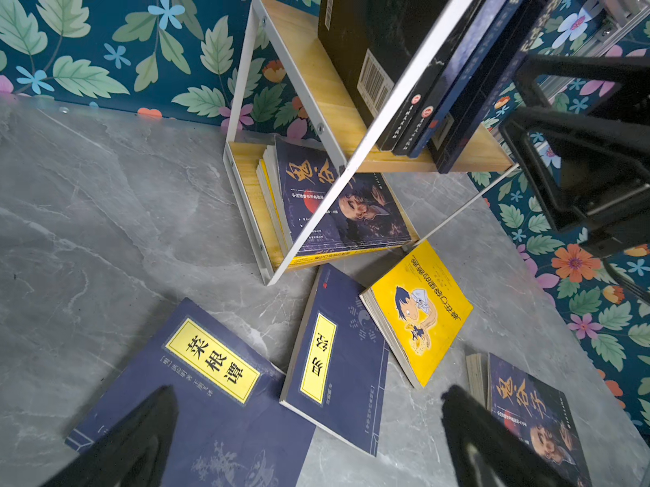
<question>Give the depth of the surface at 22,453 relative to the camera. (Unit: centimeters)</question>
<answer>Its depth is about 18.6 centimetres.</answer>
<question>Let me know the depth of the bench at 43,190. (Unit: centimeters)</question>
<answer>Somewhere near 27.6 centimetres.</answer>
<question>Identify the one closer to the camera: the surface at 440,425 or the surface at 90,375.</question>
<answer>The surface at 90,375 is nearer the lens.</answer>
